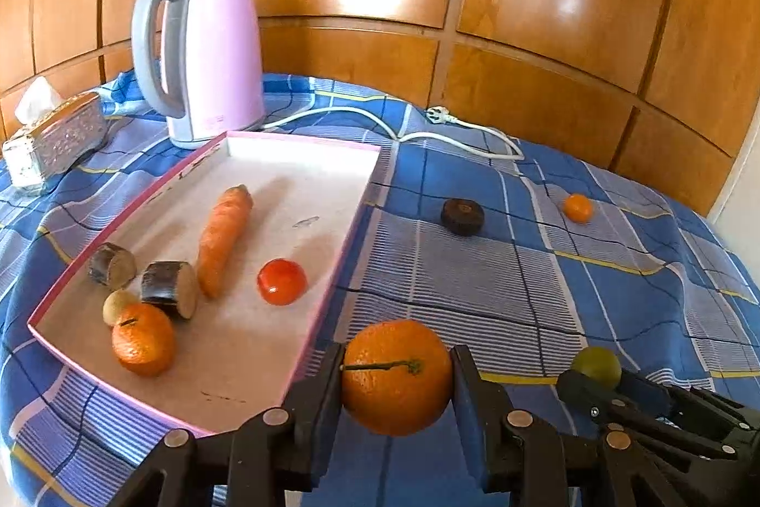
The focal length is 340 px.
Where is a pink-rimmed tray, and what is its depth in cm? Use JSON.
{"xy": [241, 348], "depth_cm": 17.2}
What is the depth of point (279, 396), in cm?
15.4
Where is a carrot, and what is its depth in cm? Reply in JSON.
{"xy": [226, 222], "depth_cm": 21.6}
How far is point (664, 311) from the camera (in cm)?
23.4
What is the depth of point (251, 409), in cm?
14.6
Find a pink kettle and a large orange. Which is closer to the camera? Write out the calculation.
Pink kettle: pixel (208, 88), depth ≈ 31.2 cm
Large orange: pixel (406, 388), depth ≈ 9.6 cm
Comparison: 9.6 < 31.2
Closer to the camera: large orange
